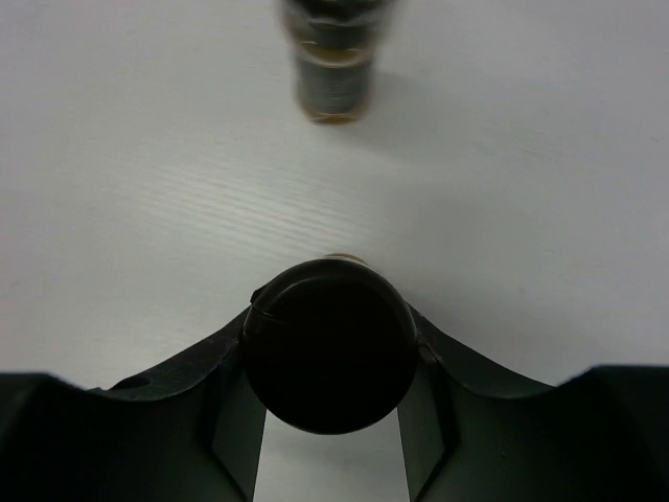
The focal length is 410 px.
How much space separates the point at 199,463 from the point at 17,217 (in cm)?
20.3

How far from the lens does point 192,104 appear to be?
21.2 cm

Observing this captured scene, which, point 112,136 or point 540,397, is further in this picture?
point 112,136

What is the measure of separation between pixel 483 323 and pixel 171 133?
187 millimetres

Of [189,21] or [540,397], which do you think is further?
[189,21]

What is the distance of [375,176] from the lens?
0.696 feet

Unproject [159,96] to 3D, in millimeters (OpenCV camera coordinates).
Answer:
(-89, -79, 212)

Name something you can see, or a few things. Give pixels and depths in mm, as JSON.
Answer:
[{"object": "white table", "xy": [137, 188], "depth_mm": 210}, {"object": "blurred jar", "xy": [329, 63], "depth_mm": 144}, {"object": "black-capped spice jar", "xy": [324, 366], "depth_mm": 102}]

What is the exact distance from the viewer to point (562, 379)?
8.24 inches

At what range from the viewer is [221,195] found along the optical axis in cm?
21.0

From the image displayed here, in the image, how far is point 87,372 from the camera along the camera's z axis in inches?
8.11

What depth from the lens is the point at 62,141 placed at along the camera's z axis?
0.210m

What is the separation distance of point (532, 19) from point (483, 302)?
0.153 meters

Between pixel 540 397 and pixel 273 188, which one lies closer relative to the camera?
pixel 540 397

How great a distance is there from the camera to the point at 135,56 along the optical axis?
21.3 centimetres

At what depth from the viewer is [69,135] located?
0.211 m

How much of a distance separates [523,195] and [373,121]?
0.086 meters

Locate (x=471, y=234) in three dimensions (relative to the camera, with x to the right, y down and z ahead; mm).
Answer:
(73, -8, 212)
